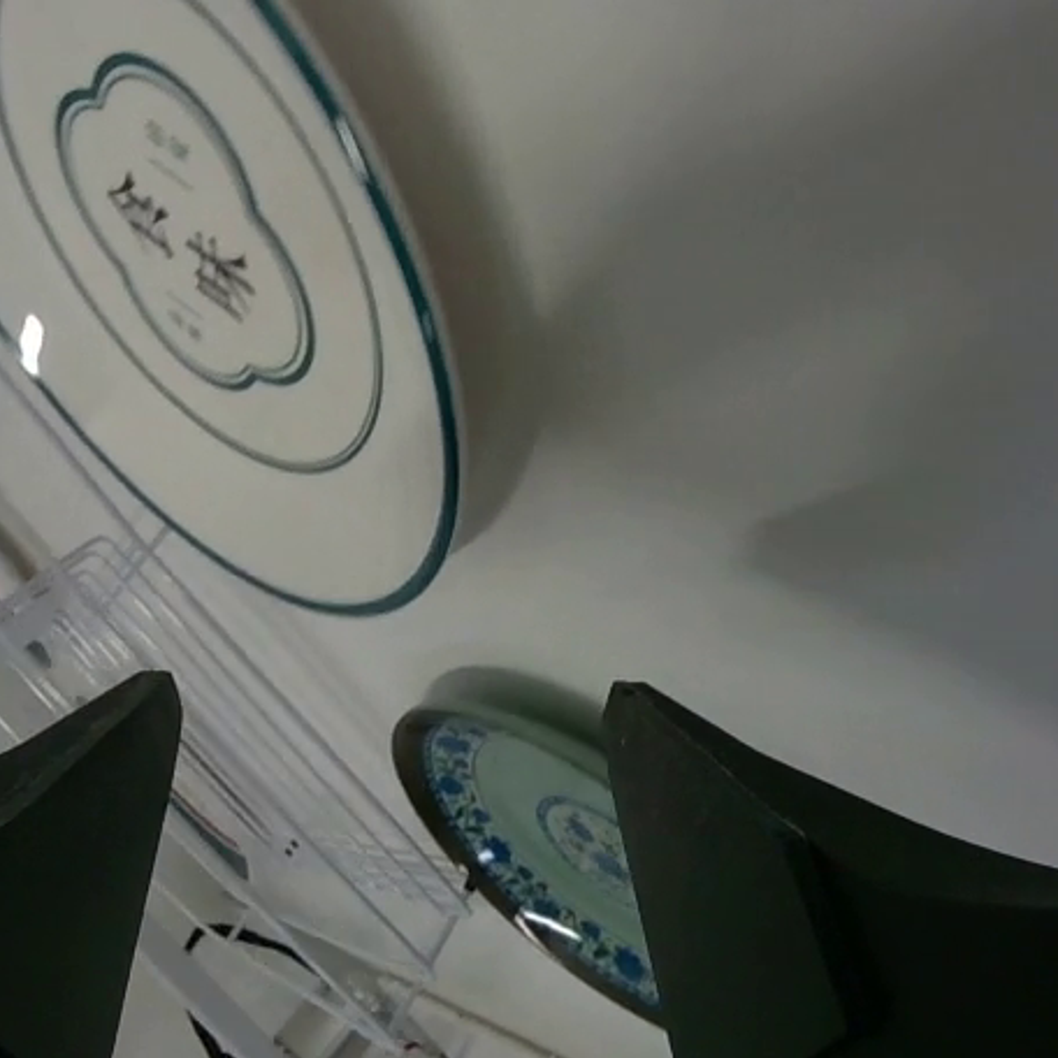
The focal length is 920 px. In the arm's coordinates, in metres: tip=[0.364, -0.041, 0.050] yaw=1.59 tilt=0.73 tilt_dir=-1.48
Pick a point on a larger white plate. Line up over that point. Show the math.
Larger white plate: pixel (145, 175)
Going straight down, the gripper lands at: (621, 469)
Gap right in the image: about -0.143 m
Gap up in the image: about 0.011 m
Image right, in the arm's axes = (cos(yaw), sin(yaw)) = (cos(1.59), sin(1.59)) = (-0.019, 1.000)
Image up, in the arm's axes = (-sin(yaw), cos(yaw)) = (-1.000, -0.019)
Move = gap right * image right + gap up * image up = -0.143 * (-0.019, 1.000) + 0.011 * (-1.000, -0.019) = (-0.008, -0.143) m
Goal = tip + move = (0.364, -0.041) + (-0.008, -0.143) = (0.356, -0.184) m
Distance to move = sqrt((-0.008)^2 + (-0.143)^2) = 0.143 m
Lined up already (within 0.02 m)? 0.143 >= 0.02, so no
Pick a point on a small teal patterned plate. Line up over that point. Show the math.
Small teal patterned plate: pixel (511, 794)
Going straight down, the gripper lands at: (621, 469)
Gap right in the image: about -0.007 m
Gap up in the image: about -0.162 m
Image right, in the arm's axes = (cos(yaw), sin(yaw)) = (cos(1.59), sin(1.59)) = (-0.019, 1.000)
Image up, in the arm's axes = (-sin(yaw), cos(yaw)) = (-1.000, -0.019)
Move = gap right * image right + gap up * image up = -0.007 * (-0.019, 1.000) + (-0.162) * (-1.000, -0.019) = (0.162, -0.004) m
Goal = tip + move = (0.364, -0.041) + (0.162, -0.004) = (0.526, -0.045) m
Distance to move = sqrt(0.162^2 + (-0.004)^2) = 0.162 m
Lined up already (within 0.02 m)? 0.162 >= 0.02, so no
